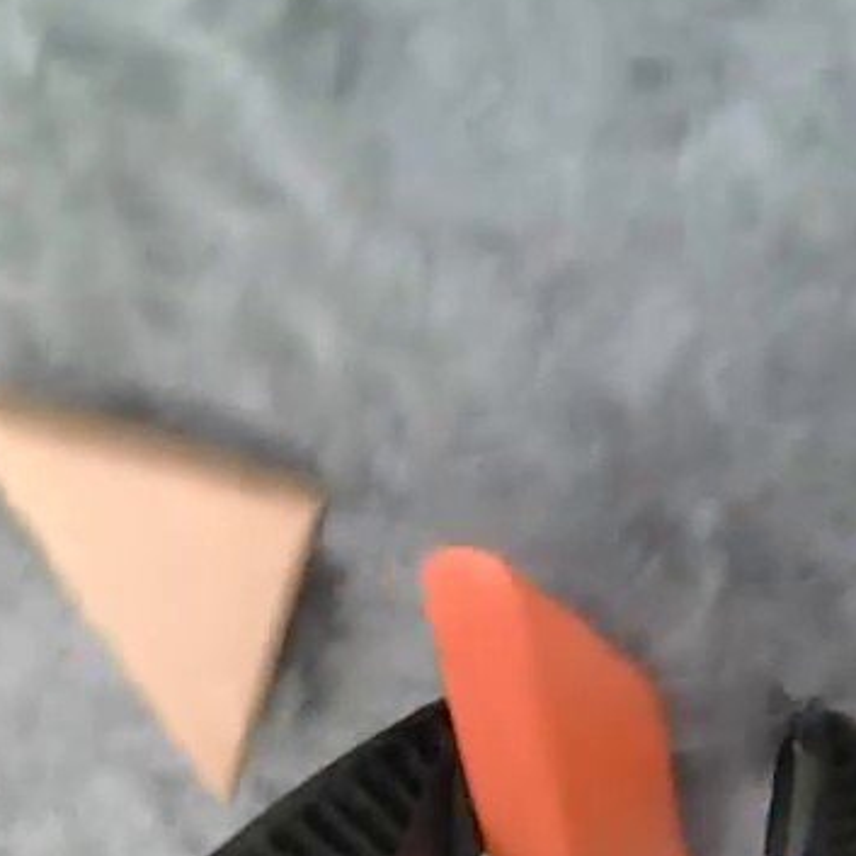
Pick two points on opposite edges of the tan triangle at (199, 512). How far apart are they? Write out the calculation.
True size ≈ 2.3 cm
Edges: (76, 600), (272, 461)
Size in pixels = √((272 − 76)² + (600 − 461)²) = 240 px
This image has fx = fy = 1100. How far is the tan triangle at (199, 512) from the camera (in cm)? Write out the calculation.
Depth = focal length × true size / size in pixels = 1100 × 2.3 / 240 = 10.5 cm
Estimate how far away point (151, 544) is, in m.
0.104
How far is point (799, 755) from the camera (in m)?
0.113
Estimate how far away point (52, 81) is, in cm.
9.5
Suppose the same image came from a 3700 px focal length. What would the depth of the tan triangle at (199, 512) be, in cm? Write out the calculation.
Depth = focal length × true size / size in pixels = 3700 × 2.3 / 240 = 35.5 cm
